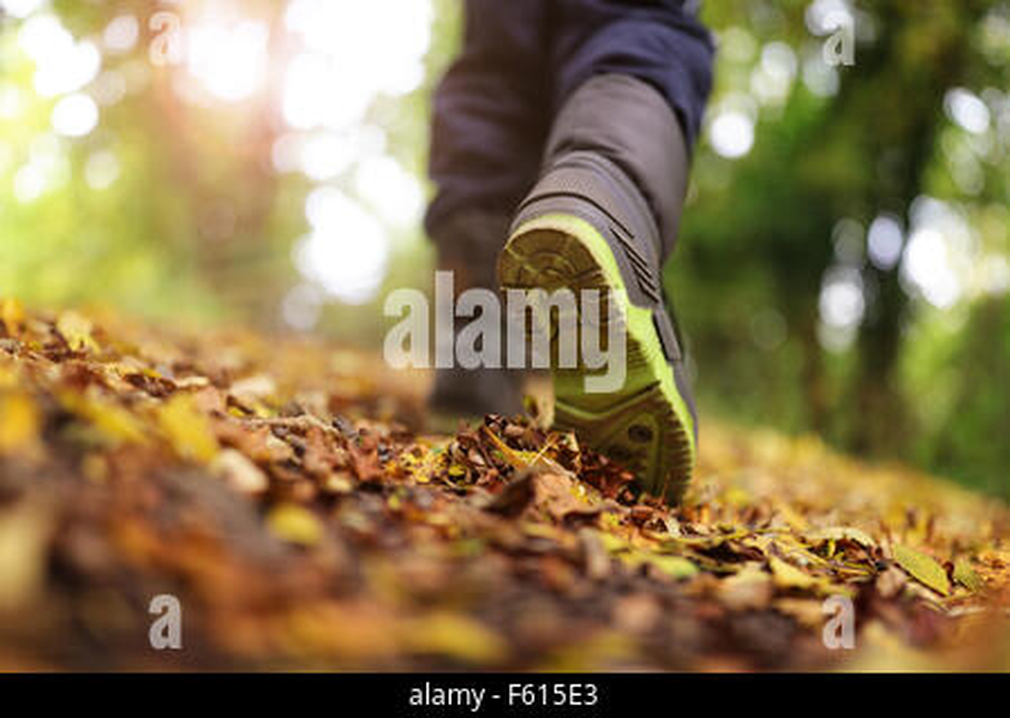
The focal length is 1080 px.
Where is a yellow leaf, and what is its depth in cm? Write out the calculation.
Position in the image: (454, 638)
Edges: (407, 627), (503, 649)
Size in the image = sqrt((503 - 407)**2 + (649 - 627)**2) = 98 px
True size ~ 4.5 cm
Depth = focal length * true size / size in the image = 1080 * 4.5 / 98 = 49.6 cm
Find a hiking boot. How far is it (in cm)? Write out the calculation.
Position in the image: (625, 268)
Edges: (562, 155), (669, 501)
Size in the image = sqrt((669 - 562)**2 + (501 - 155)**2) = 362 px
True size ~ 26.3 cm
Depth = focal length * true size / size in the image = 1080 * 26.3 / 362 = 78.5 cm
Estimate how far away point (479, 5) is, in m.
1.068
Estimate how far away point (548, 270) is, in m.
0.747
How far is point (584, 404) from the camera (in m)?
0.816
